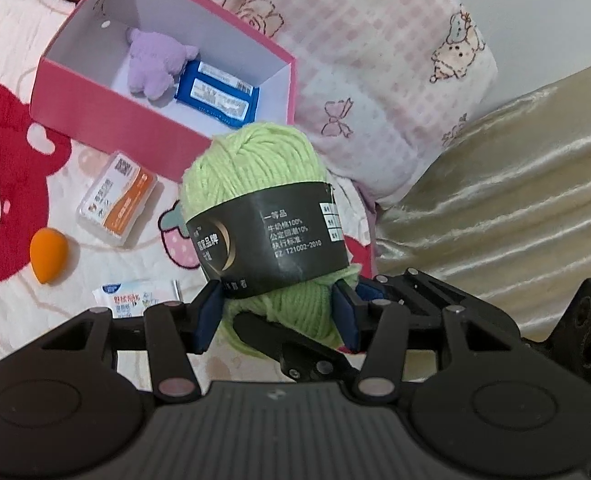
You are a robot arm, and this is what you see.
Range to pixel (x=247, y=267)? 137 millimeters
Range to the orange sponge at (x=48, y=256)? 245 millimeters
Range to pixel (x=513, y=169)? 739 millimeters
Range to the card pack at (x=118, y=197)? 308 millimeters
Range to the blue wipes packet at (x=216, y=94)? 435 millimeters
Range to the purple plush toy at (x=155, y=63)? 354 millimeters
